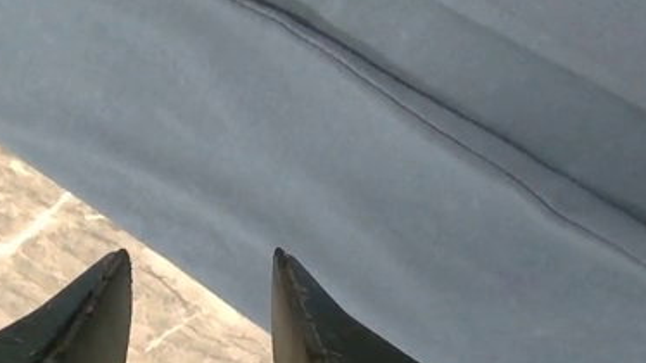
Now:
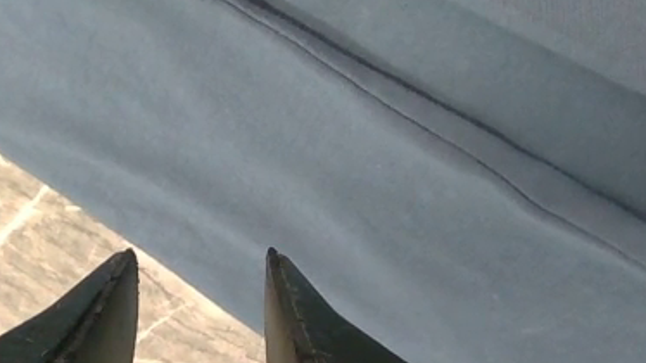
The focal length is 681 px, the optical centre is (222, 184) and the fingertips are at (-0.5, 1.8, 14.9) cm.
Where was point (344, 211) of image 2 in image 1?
[372, 220]
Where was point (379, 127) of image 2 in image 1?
[412, 140]
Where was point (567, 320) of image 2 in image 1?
[578, 322]
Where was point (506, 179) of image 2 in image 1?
[530, 189]
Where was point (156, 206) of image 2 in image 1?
[183, 214]
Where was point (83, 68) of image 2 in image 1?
[121, 79]
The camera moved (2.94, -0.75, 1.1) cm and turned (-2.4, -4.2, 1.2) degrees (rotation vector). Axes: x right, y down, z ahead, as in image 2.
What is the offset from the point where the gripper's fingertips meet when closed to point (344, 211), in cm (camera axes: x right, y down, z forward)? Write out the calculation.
Match in image 1: (372, 220)
Lens distortion: small
Corrected for the turn = (372, 220) rotated by (2.4, 4.2, -1.2) degrees = (426, 188)
Disparity in x = 426 - 344 = 82 px
Pixels from centre = 426 - 222 = 204 px
Depth = (focal length × move right - pixels from centre × move ahead) / disparity = (681 × 2.94 - 204 × 1.1) / 82 = (2002.14 - 224.4) / 82 = 1777.74 / 82 = 21.7 cm
Right of the camera = (x - centre x) × depth / focal length = (344 - 222) × 21.7 / 681 = 3.9 cm
Down from the camera = (y - centre y) × depth / focal length = (211 - 184) × 21.7 / 681 = 0.9 cm
Offset = (right, down, depth) - fingertips = (3.9, 0.9, 21.7) - (-0.5, 1.8, 14.9) = (4.4, -0.9, 6.8) cm
Between the fingers? no
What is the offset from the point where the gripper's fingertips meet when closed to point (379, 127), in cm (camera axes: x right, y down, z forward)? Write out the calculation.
Match in image 1: (412, 140)
Lens distortion: small
Corrected for the turn = (412, 140) rotated by (2.4, 4.2, -1.2) degrees = (467, 105)
Disparity in x = 467 - 379 = 88 px
Pixels from centre = 467 - 222 = 245 px
Depth = (focal length × move right - pixels from centre × move ahead) / disparity = (681 × 2.94 - 245 × 1.1) / 88 = (2002.14 - 269.5) / 88 = 1732.64 / 88 = 19.7 cm
Right of the camera = (x - centre x) × depth / focal length = (379 - 222) × 19.7 / 681 = 4.5 cm
Down from the camera = (y - centre y) × depth / focal length = (127 - 184) × 19.7 / 681 = -1.6 cm
Offset = (right, down, depth) - fingertips = (4.5, -1.6, 19.7) - (-0.5, 1.8, 14.9) = (5.0, -3.4, 4.8) cm
Between the fingers? no
